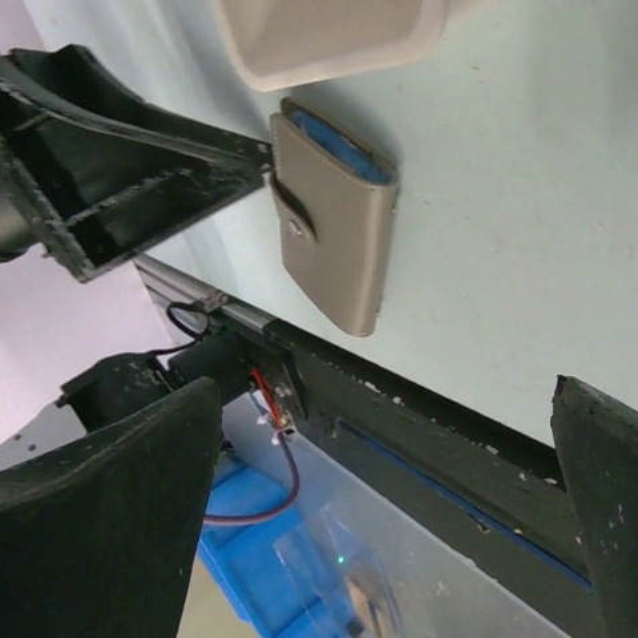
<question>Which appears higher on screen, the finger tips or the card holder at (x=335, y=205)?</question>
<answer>the card holder at (x=335, y=205)</answer>
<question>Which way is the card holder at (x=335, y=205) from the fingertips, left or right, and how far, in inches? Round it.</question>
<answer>1 inch left</answer>
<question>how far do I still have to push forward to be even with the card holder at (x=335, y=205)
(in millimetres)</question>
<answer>124 millimetres</answer>
